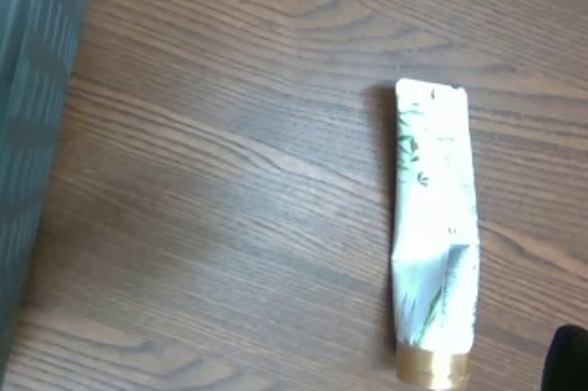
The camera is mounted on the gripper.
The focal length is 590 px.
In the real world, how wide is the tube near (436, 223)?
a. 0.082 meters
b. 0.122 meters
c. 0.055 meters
c
